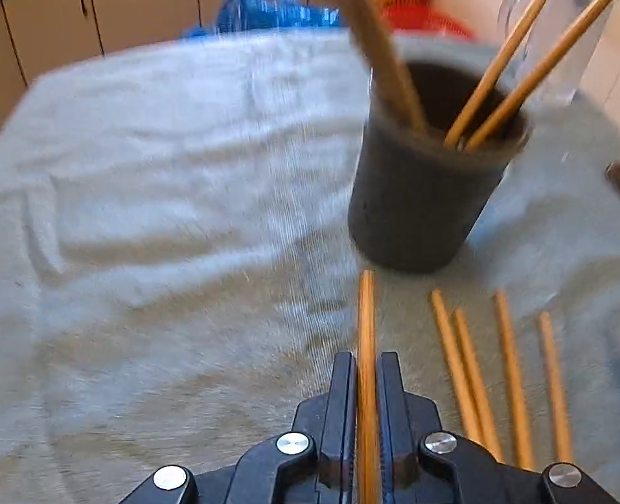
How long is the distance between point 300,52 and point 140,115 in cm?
18.5

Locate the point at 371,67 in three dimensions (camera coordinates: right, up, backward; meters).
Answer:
(0.021, 0.067, -0.132)

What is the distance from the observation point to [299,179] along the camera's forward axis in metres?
0.273

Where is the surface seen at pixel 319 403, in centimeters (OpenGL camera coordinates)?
(0.2, -3.8, -9.4)

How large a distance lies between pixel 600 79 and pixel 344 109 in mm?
495

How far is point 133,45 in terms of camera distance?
3.777 feet

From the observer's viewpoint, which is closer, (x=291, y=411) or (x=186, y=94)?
(x=291, y=411)

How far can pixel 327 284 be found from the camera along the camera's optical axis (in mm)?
222

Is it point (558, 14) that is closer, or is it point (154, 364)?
point (154, 364)

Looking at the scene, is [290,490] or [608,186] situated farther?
[608,186]

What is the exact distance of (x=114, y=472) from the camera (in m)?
0.154

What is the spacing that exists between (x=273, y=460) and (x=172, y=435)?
0.121 m

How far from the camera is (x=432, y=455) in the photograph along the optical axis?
0.231 feet

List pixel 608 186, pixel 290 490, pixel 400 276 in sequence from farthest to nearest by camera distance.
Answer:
pixel 608 186 > pixel 400 276 > pixel 290 490

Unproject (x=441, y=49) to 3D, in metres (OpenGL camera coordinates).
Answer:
(0.154, 0.252, -0.426)

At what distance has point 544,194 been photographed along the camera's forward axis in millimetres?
276

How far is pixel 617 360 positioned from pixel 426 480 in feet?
0.692

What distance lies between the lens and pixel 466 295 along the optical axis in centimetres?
22.0

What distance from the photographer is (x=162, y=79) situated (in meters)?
0.361

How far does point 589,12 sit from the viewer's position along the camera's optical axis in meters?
0.128

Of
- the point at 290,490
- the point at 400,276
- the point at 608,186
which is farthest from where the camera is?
the point at 608,186

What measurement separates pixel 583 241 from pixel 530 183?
0.216 ft

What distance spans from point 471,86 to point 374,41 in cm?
10.1
